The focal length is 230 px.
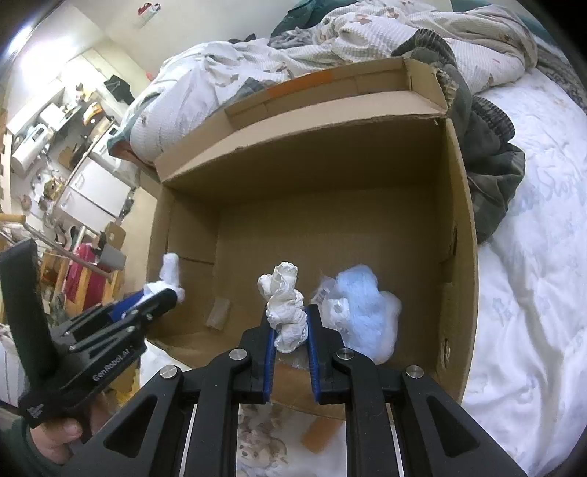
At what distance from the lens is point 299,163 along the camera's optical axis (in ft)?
0.597

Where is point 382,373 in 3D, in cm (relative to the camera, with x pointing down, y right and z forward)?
(4.2, 3.2, 6.7)

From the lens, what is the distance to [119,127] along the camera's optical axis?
1.960 metres

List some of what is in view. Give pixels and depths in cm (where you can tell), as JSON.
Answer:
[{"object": "white bed sheet", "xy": [532, 294]}, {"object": "cream scrunchie", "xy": [284, 305], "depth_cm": 10.5}]

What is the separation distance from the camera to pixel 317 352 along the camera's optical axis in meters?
0.079

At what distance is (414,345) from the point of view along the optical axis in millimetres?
168

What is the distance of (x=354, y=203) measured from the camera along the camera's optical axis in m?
0.222

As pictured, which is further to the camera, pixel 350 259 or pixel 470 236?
pixel 350 259

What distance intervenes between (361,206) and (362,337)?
0.426 ft

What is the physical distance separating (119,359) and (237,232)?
21.7cm

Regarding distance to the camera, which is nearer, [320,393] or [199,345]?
[320,393]

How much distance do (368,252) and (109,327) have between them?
0.229 meters

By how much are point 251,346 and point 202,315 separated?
22.0 centimetres

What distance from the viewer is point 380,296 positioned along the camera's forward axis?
15.3 centimetres

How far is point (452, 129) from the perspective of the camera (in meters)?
0.094

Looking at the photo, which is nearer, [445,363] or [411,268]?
[445,363]

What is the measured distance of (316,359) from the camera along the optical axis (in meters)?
0.075

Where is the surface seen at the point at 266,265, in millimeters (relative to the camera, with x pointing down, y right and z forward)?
(12, -29, 260)
